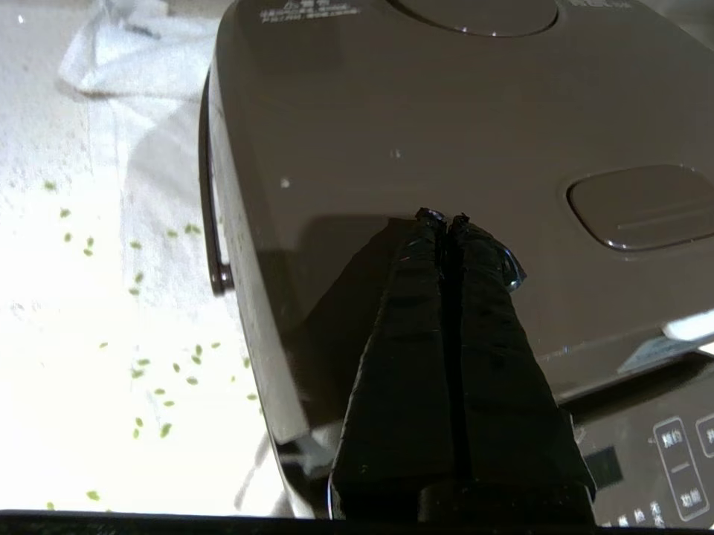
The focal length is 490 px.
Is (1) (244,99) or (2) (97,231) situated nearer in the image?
(1) (244,99)

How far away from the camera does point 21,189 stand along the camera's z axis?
0.39m

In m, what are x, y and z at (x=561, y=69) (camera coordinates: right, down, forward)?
(0.105, -0.101, 0.240)

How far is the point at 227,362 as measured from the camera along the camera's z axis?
1.258ft

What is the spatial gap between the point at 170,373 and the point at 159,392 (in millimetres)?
15

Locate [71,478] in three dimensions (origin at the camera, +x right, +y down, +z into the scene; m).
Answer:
(-0.188, 0.140, 0.333)

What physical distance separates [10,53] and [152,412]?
320mm

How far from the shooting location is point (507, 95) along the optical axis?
225mm

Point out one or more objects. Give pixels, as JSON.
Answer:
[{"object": "oblong button", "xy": [652, 206]}]

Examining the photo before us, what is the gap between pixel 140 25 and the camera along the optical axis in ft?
1.44

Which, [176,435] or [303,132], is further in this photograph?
[176,435]

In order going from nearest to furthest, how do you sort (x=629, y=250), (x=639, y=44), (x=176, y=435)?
(x=629, y=250) → (x=639, y=44) → (x=176, y=435)

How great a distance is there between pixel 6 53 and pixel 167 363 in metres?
0.29

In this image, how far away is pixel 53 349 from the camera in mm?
358

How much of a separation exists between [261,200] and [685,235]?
0.16 metres

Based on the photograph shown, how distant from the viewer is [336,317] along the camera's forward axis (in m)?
0.15

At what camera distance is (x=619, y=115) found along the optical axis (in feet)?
0.73

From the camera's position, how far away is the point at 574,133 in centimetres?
21.2
